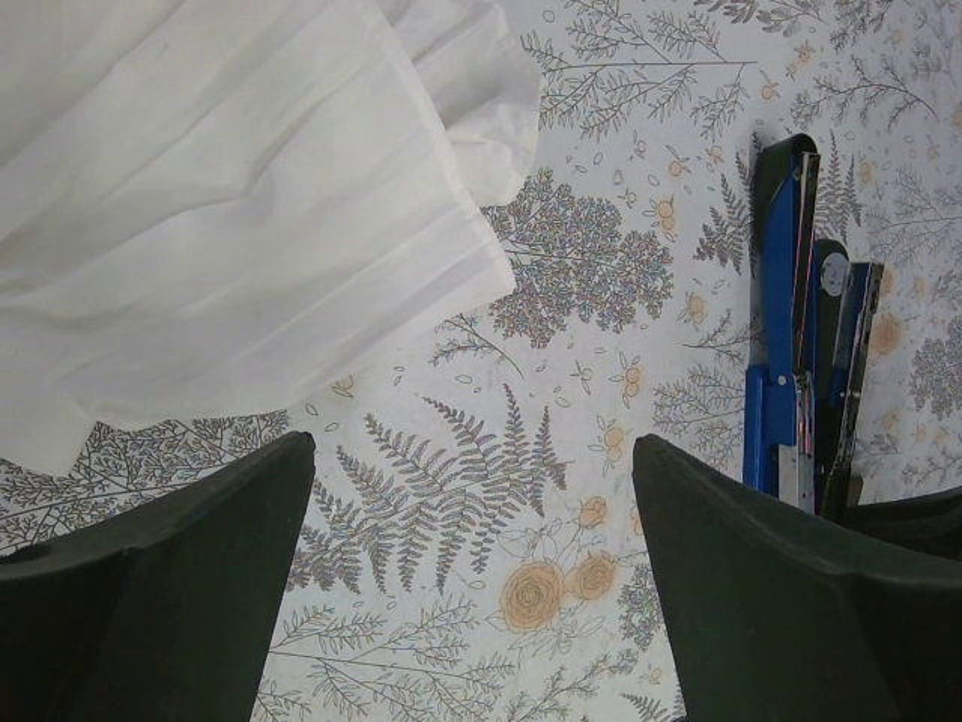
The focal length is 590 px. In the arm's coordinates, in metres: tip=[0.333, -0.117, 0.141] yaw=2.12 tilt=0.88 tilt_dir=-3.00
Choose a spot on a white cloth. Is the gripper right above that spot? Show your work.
White cloth: at (238, 209)
Where the gripper would land: (349, 386)
Offset right in the picture ≈ -0.047 m
Offset up in the picture ≈ 0.070 m
Picture right, in the arm's axes = (cos(yaw), sin(yaw)) = (cos(2.12), sin(2.12)) = (-0.522, 0.853)
Picture up, in the arm's axes = (-sin(yaw), cos(yaw)) = (-0.853, -0.522)
Move = offset right × picture right + offset up × picture up = -0.047 × (-0.522, 0.853) + 0.070 × (-0.853, -0.522) = (-0.035, -0.077) m
Goal = tip + move = (0.333, -0.117) + (-0.035, -0.077) = (0.298, -0.194) m
Distance to move = √((-0.035)² + (-0.077)²) = 0.085 m
Lined up (within 0.02 m)? 0.085 ≥ 0.02, so no
